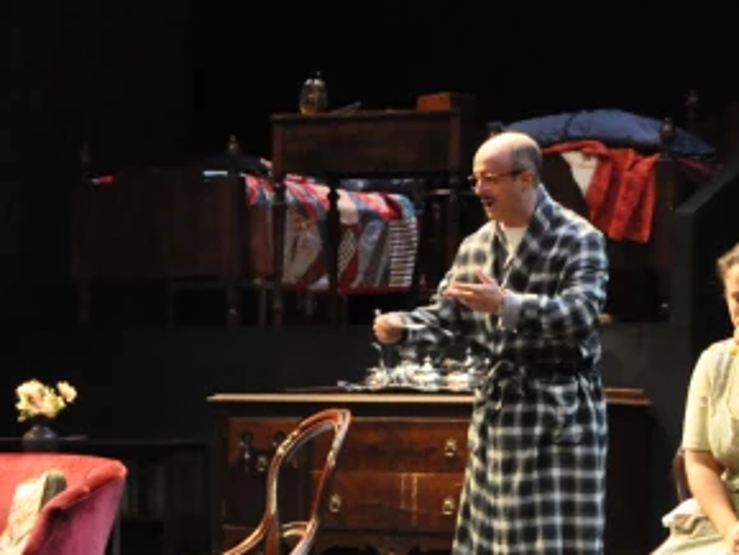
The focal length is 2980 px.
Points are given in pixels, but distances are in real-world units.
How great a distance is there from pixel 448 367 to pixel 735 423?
3.33 m

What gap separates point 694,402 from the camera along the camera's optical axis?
6.79m

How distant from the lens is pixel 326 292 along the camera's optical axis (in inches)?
455

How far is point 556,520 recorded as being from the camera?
7.86 meters

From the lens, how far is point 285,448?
7781 mm

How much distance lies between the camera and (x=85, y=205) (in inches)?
454

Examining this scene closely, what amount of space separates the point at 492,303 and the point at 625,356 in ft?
8.27

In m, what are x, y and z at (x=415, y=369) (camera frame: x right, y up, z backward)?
(0.15, -0.31, -9.91)

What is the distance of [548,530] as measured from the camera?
785 cm

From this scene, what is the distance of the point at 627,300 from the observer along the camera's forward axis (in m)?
11.2

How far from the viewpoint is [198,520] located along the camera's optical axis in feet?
35.2

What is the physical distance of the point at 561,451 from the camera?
793 cm

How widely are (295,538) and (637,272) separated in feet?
9.96

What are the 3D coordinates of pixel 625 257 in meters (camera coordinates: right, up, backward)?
(0.93, 0.07, -10.92)

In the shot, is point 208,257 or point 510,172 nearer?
point 510,172

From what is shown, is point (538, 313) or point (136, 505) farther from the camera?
point (136, 505)

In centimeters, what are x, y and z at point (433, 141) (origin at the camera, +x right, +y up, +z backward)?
(24, 52, -1139)

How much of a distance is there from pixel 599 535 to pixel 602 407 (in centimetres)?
38

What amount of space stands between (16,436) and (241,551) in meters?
3.12

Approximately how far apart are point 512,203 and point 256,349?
2953mm
